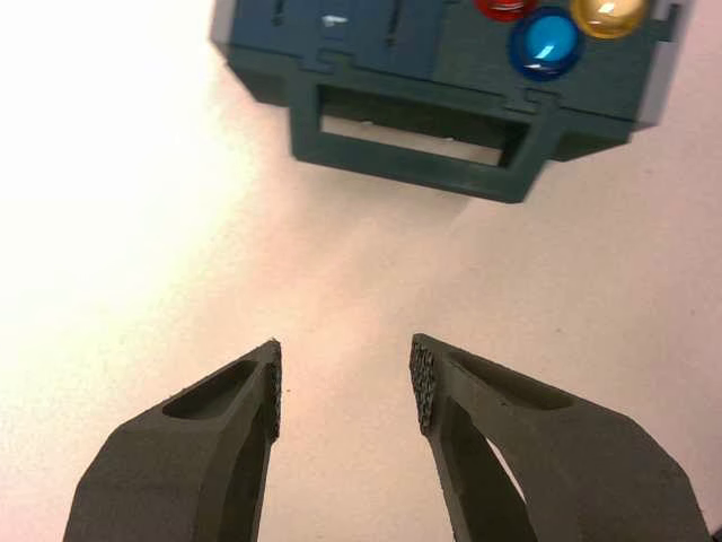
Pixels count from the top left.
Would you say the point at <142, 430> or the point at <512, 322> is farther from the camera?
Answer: the point at <512, 322>
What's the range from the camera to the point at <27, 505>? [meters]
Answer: 0.349 meters
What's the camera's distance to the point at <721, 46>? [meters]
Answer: 0.322 meters
